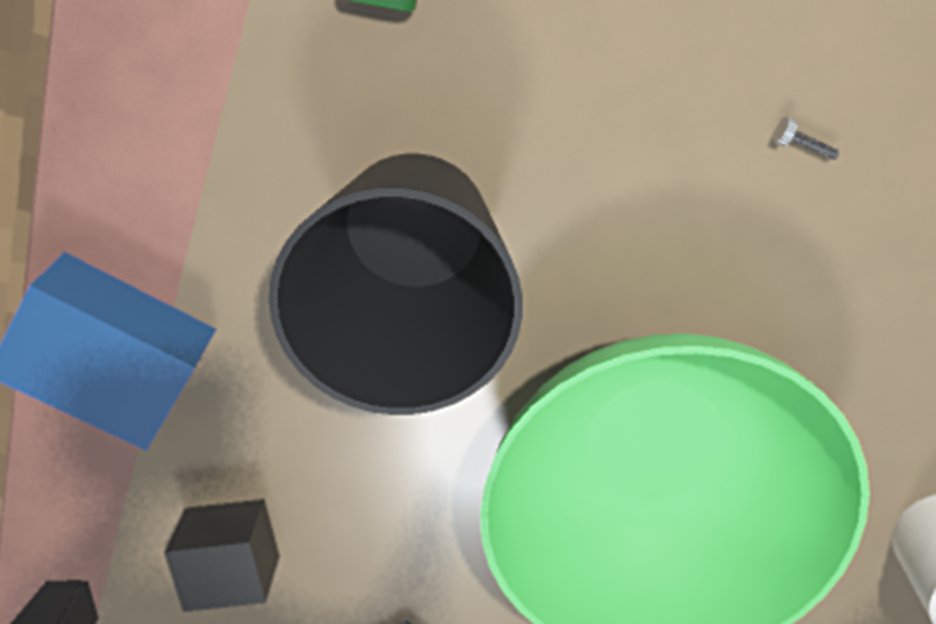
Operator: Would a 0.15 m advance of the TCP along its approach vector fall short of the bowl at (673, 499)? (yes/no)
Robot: Yes.
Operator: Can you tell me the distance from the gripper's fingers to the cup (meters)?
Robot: Roughly 0.326 m.
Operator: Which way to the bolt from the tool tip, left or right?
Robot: Right.
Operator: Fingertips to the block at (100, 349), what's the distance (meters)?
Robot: Roughly 0.347 m.
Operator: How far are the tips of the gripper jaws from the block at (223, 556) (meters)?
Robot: Roughly 0.386 m.
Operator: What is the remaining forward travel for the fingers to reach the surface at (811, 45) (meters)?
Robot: Roughly 0.313 m.
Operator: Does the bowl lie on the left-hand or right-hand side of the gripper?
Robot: Right.
